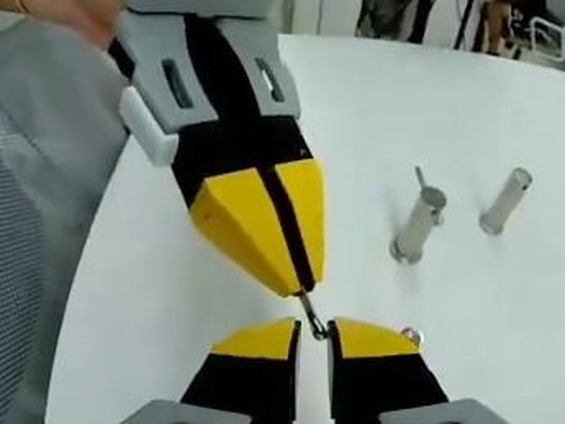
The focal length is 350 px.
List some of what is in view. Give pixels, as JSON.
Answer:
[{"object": "cotter pin", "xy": [311, 316]}]

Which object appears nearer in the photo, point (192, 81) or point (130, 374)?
point (192, 81)

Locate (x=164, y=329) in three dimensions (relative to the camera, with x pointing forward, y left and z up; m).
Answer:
(0.212, 0.077, -0.079)

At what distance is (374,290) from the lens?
236 millimetres

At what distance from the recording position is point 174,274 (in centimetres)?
23.8

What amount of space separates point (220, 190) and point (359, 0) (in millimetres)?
2033

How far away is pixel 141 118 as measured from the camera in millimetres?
110

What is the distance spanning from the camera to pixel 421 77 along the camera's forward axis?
0.440 metres

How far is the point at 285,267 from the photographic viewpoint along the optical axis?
113 millimetres

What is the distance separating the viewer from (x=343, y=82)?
0.416 meters

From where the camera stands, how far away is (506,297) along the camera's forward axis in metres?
0.227

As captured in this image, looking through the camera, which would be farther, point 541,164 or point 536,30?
point 536,30

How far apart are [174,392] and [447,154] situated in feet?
1.076

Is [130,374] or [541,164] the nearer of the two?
[130,374]

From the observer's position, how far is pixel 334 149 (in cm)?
33.1

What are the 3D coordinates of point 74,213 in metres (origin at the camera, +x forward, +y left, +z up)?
(0.284, 0.194, -0.007)

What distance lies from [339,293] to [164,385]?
0.433ft

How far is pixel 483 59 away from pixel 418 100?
261mm
